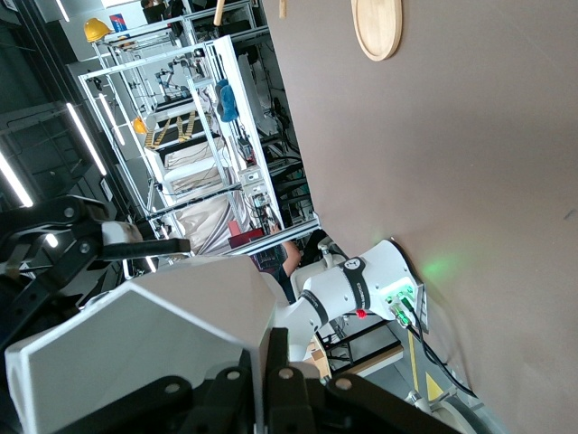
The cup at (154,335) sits 0.16 m from the camera.
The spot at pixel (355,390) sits 0.11 m from the camera.
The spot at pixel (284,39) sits 1.15 m from the camera.
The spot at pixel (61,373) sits 0.13 m from the camera.
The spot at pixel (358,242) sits 1.15 m from the camera.
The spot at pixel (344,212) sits 1.18 m from the camera.
